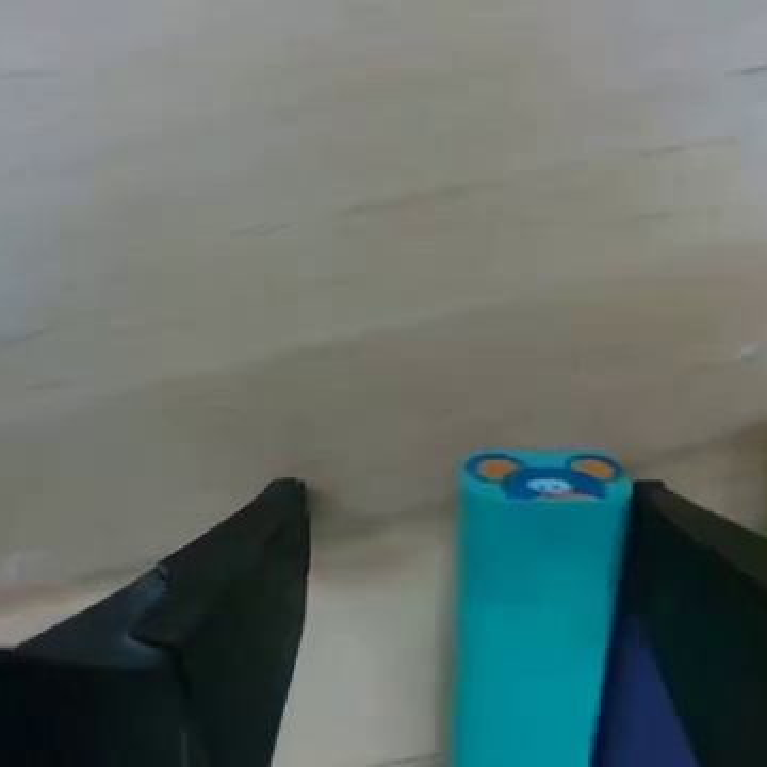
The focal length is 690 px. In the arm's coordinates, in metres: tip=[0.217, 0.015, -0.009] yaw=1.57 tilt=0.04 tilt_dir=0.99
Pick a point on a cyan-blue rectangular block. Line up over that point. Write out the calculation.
Cyan-blue rectangular block: pixel (544, 499)
Where the gripper would land: (470, 510)
Error right in the image ≈ 0.009 m
Error up in the image ≈ 0.007 m
Image right, in the arm's axes = (cos(yaw), sin(yaw)) = (cos(1.57), sin(1.57)) = (0.001, 1.000)
Image up, in the arm's axes = (-sin(yaw), cos(yaw)) = (-1.000, 0.001)
Move = error right · image right + error up · image up = 0.009 · (0.001, 1.000) + 0.007 · (-1.000, 0.001) = (-0.007, 0.009) m
Target = tip + move = (0.217, 0.015) + (-0.007, 0.009) = (0.210, 0.024) m
Length of the move = √((-0.007)² + 0.009²) = 0.011 m
Lined up before moving (within 0.02 m)? 0.011 < 0.02, so yes
